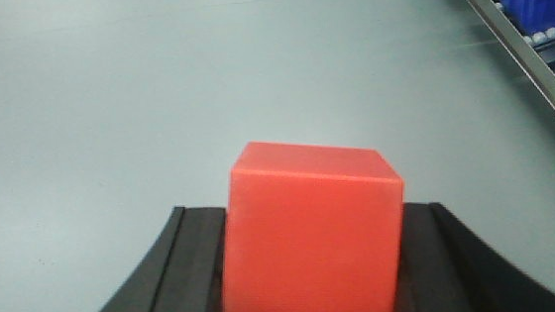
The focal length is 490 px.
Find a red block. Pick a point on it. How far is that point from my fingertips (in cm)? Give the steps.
Where the fingertips would meet: at (306, 229), depth ≈ 12.0 cm
Red block: at (316, 211), depth ≈ 8.9 cm
Forward = object depth - fingertip depth = 8.9 - 12.0 = -3.1 cm
Right of the fingertips ≈ 0.2 cm
Down from the fingertips ≈ -1.1 cm
Total distance = √(forward² + right² + down²) = √((-3.1)² + 0.2² + (-1.1)²) = 3.3 cm
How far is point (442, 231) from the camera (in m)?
0.10
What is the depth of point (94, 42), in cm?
157.8
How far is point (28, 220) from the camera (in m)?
1.31
